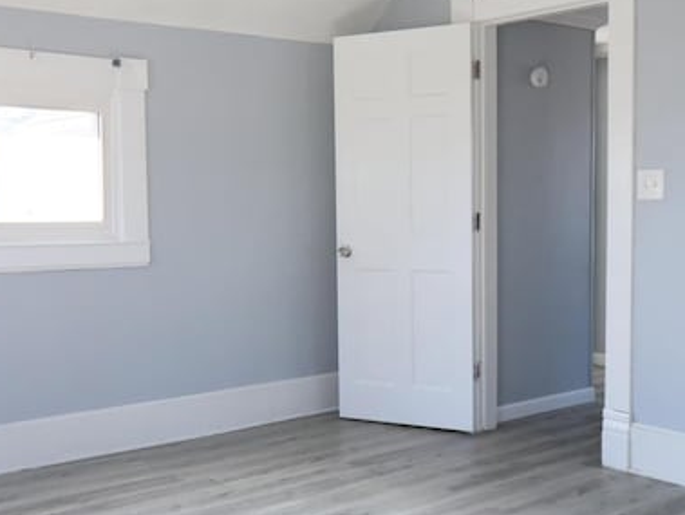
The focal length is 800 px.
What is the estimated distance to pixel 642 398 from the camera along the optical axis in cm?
337

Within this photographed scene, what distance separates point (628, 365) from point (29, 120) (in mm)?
2845

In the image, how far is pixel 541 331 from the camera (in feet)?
14.5

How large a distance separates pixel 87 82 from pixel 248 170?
0.93 metres

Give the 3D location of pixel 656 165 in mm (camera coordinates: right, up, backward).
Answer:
(1293, 379, -3282)

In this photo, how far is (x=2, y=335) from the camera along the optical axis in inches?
140

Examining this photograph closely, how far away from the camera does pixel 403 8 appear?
4333 millimetres

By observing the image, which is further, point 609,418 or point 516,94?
point 516,94

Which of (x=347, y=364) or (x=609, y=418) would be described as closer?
(x=609, y=418)

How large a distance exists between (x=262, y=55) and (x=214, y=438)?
200 centimetres

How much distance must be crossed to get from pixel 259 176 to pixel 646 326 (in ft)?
6.82

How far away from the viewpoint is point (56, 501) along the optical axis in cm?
319

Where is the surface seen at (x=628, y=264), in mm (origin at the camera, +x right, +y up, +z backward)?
(1207, -30, -3381)

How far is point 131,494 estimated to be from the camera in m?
3.27

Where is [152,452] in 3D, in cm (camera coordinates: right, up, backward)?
(-90, -93, -384)

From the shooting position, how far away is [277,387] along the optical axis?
14.3 feet

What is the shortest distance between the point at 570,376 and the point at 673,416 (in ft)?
4.28

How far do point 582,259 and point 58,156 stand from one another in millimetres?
2881

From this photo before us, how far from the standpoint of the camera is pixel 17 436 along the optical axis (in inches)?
141

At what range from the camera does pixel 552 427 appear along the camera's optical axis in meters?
4.15
